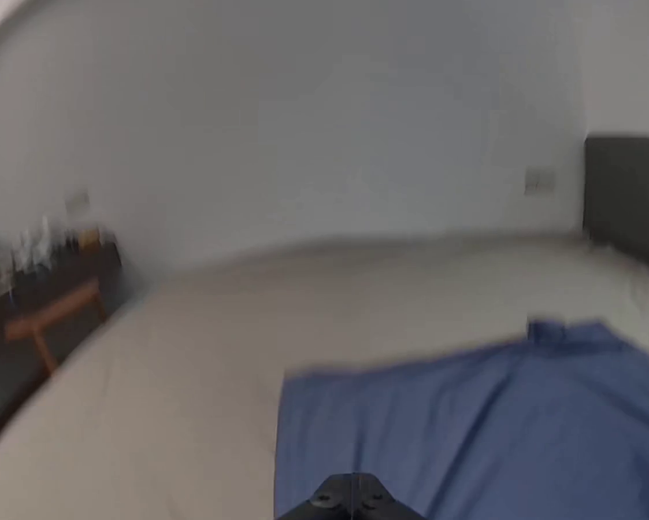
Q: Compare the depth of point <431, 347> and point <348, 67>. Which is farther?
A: point <348, 67>
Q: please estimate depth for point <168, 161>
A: 4.4 ft
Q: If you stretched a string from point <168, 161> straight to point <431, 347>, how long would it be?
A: 4.4 ft
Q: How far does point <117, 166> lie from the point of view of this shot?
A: 4.4 ft
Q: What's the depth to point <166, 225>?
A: 4.7 ft
